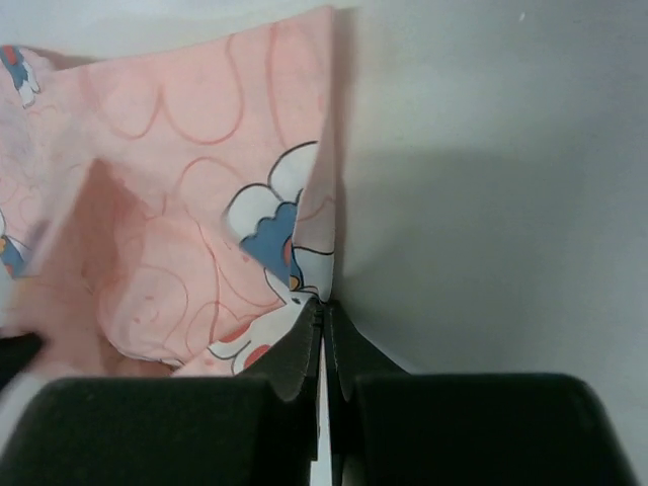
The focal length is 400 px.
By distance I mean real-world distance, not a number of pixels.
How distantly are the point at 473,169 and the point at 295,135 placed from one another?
0.057 m

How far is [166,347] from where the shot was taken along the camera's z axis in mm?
191

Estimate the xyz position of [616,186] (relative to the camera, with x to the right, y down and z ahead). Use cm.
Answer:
(5.8, -1.2, 8.0)

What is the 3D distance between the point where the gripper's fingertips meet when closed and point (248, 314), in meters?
0.033

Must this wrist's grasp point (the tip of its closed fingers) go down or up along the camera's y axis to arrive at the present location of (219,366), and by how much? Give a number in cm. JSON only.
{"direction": "down", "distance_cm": 2.8}

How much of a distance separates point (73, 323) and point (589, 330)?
9.02 inches

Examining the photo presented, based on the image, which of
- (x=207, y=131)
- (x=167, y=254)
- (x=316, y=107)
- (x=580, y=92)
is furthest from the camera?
(x=167, y=254)

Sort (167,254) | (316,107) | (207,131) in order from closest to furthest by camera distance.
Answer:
(316,107)
(207,131)
(167,254)

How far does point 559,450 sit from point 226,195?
0.139 metres

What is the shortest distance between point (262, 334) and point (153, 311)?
0.069 metres

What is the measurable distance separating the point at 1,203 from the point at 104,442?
1.010ft

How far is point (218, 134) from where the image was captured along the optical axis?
0.479 ft

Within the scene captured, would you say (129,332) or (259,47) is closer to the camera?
(259,47)

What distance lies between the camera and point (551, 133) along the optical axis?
3.31 inches

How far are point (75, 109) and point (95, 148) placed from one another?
0.025m

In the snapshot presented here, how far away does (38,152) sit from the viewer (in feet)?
0.737

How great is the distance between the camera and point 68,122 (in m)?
0.201

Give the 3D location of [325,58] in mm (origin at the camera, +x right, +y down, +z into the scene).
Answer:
(-1, -52, 111)

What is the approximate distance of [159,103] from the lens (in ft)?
0.523

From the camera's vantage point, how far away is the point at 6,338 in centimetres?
18.9

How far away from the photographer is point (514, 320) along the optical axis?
0.104m

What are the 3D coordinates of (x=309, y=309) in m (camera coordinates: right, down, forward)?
(-0.006, 0.021, 0.130)

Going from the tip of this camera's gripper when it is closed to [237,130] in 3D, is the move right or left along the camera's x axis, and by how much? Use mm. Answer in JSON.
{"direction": "left", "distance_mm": 30}

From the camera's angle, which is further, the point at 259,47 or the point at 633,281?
the point at 259,47

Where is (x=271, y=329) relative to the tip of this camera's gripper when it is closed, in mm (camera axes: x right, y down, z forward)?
(-20, 9, 6)

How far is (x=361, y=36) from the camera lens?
0.103 m

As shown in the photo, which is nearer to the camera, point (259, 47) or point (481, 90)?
point (481, 90)
